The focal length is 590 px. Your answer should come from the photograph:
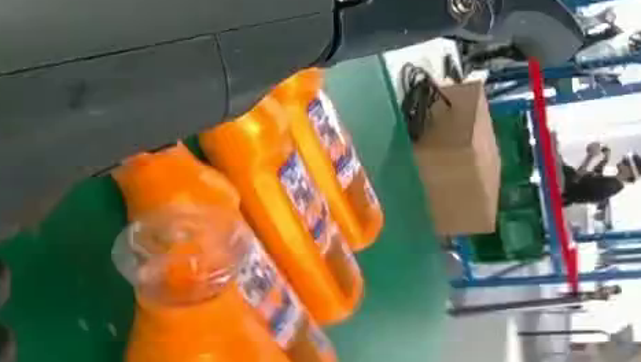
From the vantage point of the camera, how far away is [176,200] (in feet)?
1.268

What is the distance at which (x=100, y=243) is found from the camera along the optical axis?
40.5 cm

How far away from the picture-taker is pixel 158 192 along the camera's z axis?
15.29 inches

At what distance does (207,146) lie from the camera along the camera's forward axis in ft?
1.540

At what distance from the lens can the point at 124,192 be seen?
1.316 ft

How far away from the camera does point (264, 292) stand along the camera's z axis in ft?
1.450

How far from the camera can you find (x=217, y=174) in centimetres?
40.8
